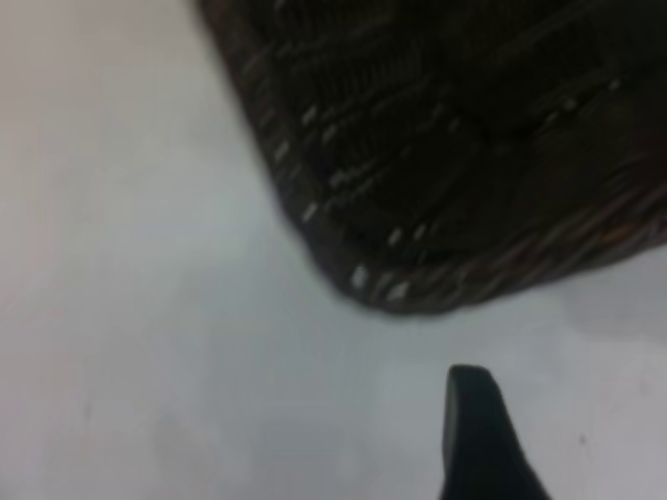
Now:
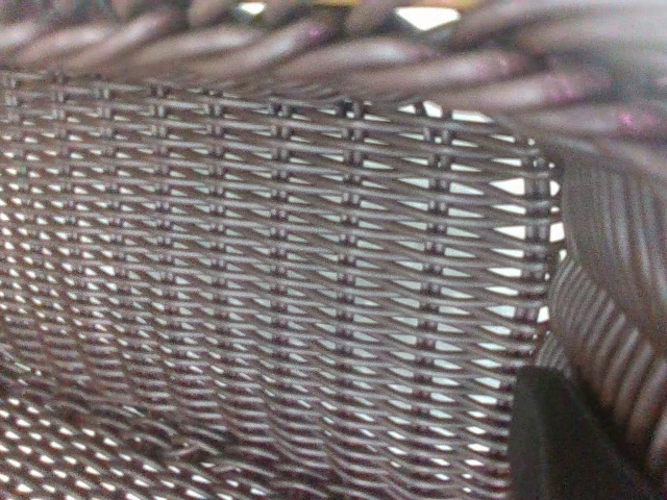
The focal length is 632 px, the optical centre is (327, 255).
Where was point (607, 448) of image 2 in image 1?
on the gripper
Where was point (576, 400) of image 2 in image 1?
on the gripper
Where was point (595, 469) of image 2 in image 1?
on the gripper
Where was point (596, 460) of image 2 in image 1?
on the gripper
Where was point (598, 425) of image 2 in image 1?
on the gripper
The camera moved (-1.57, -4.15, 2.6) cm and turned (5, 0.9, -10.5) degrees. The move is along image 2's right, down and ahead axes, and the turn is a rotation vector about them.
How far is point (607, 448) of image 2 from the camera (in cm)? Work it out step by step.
Same point in image 1: it moves with the camera, so can't triangulate
Depth by eye ≈ 9.4 cm
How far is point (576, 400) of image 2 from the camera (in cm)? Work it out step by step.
Same point in image 1: it moves with the camera, so can't triangulate
Depth by eye ≈ 10.7 cm
